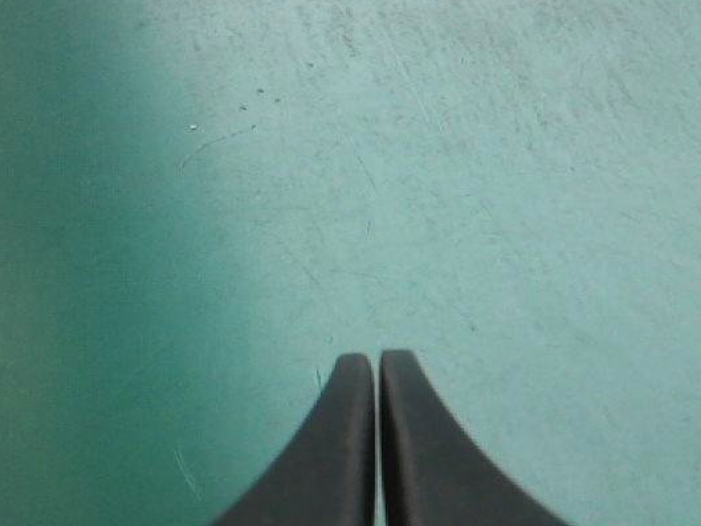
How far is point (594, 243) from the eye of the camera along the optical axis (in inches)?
10.97

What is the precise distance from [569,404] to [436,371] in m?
0.050

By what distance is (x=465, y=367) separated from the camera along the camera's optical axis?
0.252 meters

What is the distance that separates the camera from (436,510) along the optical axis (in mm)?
71

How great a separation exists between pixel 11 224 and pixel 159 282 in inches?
2.79

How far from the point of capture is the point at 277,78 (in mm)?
324

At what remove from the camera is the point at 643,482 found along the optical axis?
0.232m

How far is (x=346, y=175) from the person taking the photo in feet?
0.969

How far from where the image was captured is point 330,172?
296 millimetres

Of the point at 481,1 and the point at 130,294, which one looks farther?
the point at 481,1

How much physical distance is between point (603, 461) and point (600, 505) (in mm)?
15

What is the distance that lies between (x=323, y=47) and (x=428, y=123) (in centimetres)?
7.3

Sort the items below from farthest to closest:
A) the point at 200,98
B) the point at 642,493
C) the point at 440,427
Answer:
the point at 200,98
the point at 642,493
the point at 440,427

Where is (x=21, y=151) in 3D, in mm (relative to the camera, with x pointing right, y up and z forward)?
(-148, 51, 301)

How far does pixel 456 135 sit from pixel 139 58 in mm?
163

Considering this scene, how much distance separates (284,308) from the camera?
10.38 inches

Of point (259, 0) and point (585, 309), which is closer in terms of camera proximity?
point (585, 309)

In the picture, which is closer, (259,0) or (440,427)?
(440,427)

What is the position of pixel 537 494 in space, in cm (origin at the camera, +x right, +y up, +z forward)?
(6.4, -8.0, 23.0)

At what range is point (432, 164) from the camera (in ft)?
0.979

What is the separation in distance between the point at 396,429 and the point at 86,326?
20.1 cm

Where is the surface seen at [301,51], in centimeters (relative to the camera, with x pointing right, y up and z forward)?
(-2.5, 10.9, 33.4)

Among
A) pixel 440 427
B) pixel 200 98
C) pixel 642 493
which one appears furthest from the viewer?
pixel 200 98
